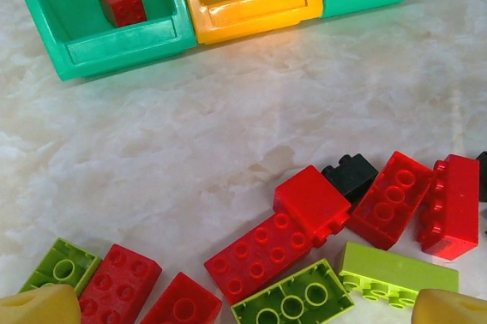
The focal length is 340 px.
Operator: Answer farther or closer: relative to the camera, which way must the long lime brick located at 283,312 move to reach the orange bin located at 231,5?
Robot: farther
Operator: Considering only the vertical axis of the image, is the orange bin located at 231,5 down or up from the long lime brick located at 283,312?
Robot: up
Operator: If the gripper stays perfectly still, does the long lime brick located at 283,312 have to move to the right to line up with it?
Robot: no
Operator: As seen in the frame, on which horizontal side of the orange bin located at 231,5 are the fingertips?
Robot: right
